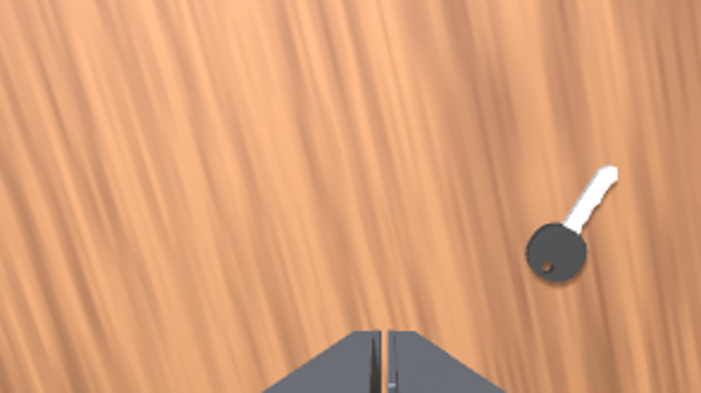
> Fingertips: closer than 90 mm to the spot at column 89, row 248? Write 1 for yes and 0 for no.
0
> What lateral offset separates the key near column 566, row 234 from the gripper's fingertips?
5.8 cm to the right
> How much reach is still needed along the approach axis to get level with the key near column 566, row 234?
9.2 cm
